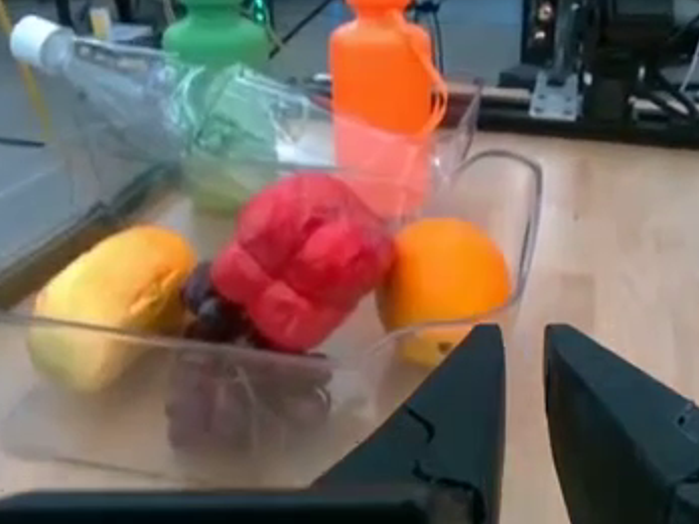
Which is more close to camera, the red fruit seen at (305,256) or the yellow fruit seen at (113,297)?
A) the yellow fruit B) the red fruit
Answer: B) the red fruit
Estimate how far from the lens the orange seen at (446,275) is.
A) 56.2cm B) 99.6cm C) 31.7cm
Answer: C) 31.7cm
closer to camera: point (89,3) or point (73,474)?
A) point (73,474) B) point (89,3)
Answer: A) point (73,474)
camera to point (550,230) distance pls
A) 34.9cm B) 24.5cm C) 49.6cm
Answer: C) 49.6cm
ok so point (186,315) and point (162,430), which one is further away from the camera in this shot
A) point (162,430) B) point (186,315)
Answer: B) point (186,315)
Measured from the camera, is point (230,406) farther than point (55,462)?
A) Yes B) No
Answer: B) No
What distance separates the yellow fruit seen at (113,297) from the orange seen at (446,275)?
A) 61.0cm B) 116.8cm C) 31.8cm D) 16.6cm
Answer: D) 16.6cm
